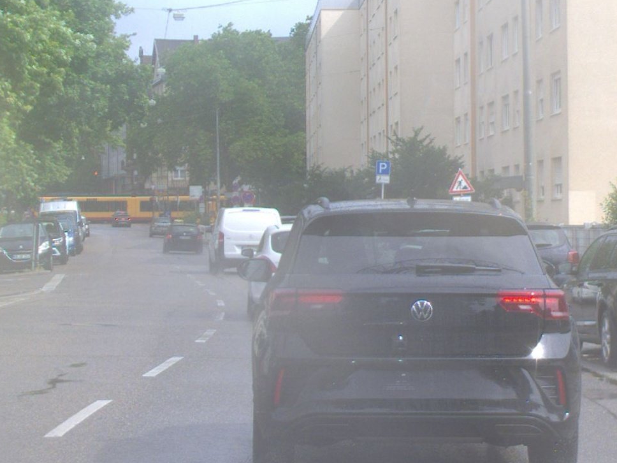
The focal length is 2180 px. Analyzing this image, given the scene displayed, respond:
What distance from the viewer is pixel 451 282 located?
433 inches

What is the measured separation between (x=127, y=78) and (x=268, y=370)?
2605 inches

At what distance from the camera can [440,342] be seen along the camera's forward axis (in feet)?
35.8

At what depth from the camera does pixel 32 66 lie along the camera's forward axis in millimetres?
51372

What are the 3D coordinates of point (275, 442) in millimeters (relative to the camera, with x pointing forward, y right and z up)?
(10996, -167, -1053)

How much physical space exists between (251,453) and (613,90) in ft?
193

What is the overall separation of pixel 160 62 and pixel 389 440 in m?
65.4

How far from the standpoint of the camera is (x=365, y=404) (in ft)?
36.1

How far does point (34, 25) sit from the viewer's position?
164 feet

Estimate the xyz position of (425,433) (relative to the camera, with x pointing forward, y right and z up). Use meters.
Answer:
(11.01, 0.59, -1.01)

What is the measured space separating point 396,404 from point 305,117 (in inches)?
59.5

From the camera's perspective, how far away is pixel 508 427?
35.8 ft

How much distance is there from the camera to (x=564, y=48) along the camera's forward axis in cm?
7350

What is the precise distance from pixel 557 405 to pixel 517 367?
0.29 meters

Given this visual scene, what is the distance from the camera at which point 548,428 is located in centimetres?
1092

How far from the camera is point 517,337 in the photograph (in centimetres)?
1103

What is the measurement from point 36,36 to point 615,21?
79.3 ft

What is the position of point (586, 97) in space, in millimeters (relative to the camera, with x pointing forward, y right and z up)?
(68758, 8767, 4196)
